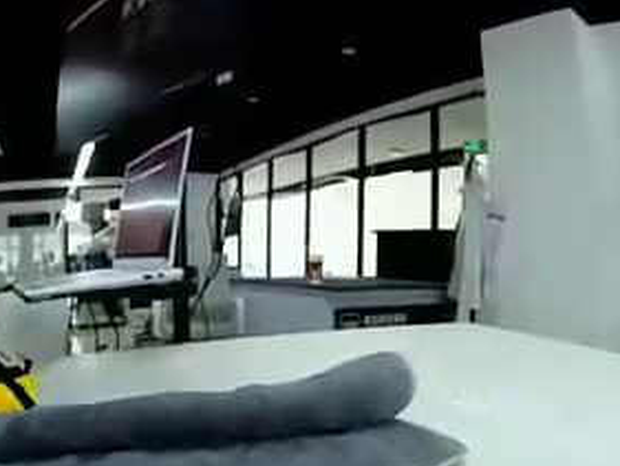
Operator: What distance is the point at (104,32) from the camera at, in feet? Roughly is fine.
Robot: It's roughly 9 feet from the lens.
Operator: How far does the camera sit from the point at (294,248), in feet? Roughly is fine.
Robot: Estimated at 19 feet.
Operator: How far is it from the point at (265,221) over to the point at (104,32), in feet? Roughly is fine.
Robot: They're about 12 feet apart.
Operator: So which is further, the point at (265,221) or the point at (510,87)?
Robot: Probably the point at (265,221).
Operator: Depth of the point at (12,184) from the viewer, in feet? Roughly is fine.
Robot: Roughly 17 feet.
